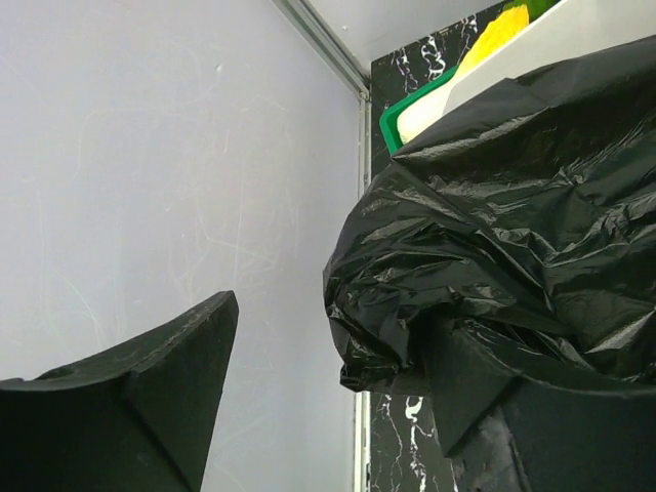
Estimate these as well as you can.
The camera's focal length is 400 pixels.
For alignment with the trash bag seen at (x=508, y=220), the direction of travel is right.
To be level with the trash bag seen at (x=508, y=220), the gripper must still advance 13 mm.
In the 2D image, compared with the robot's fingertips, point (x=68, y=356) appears lower.
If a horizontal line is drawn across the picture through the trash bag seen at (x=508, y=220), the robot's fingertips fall below it.
